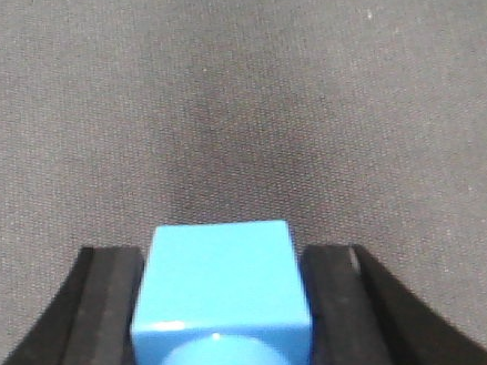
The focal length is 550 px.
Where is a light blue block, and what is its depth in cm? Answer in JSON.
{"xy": [223, 305], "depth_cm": 8.5}
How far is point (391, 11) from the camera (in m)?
0.297
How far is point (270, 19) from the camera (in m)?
0.300
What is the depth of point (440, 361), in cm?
7.1
